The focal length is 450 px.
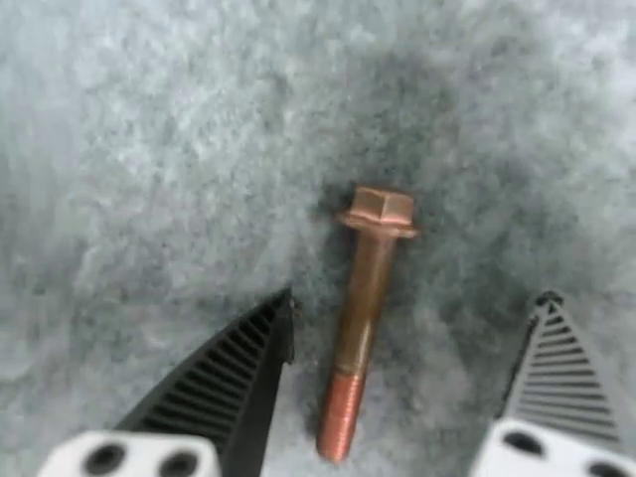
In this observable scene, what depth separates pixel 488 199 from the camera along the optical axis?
117 millimetres

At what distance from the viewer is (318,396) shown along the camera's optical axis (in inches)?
5.10

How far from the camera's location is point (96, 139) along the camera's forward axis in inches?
4.72

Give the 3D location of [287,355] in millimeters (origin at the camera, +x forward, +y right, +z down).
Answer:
(123, -9, 32)

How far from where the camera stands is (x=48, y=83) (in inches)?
4.65

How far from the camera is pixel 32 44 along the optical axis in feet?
0.382

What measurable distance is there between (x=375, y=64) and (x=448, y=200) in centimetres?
3.9

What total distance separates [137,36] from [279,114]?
41 mm

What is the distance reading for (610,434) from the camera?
0.070m

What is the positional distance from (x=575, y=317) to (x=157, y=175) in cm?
12.0

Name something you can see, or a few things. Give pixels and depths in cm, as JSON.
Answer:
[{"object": "copper bolt", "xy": [364, 319], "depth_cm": 11.7}]

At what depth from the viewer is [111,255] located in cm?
12.5

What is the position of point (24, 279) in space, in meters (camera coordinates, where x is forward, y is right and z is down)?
(0.127, -0.084, 0.012)

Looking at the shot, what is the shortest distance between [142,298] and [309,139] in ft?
0.212

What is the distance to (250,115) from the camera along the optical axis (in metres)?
0.117
